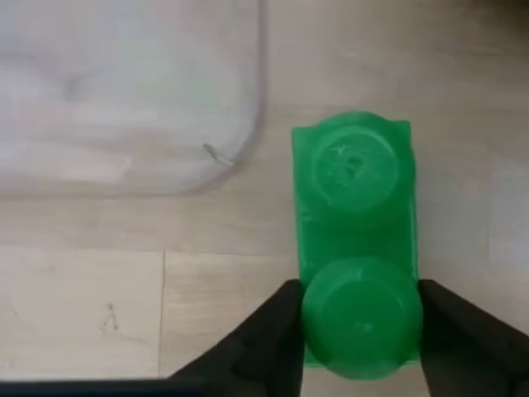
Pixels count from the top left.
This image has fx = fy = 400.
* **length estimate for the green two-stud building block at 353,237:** 2.3 inches
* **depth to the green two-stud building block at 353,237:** 3.8 inches
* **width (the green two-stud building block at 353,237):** 1.1 inches
